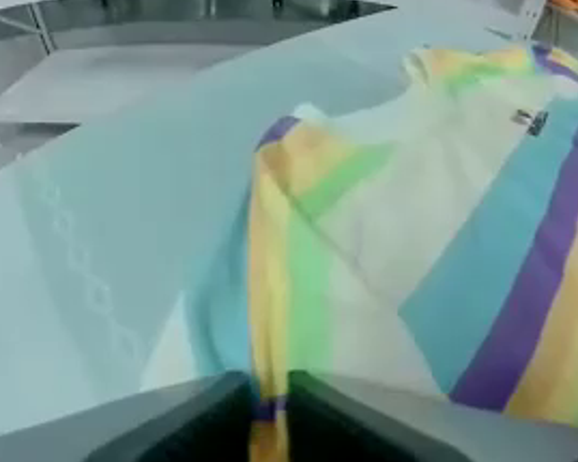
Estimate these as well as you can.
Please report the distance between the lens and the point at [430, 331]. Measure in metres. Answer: 0.122
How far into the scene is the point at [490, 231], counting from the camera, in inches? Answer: 6.1
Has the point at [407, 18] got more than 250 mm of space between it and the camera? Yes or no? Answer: Yes
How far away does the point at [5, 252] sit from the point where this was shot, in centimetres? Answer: 13.1
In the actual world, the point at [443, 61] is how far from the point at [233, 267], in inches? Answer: 9.7
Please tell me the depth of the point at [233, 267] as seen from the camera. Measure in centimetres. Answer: 13.6
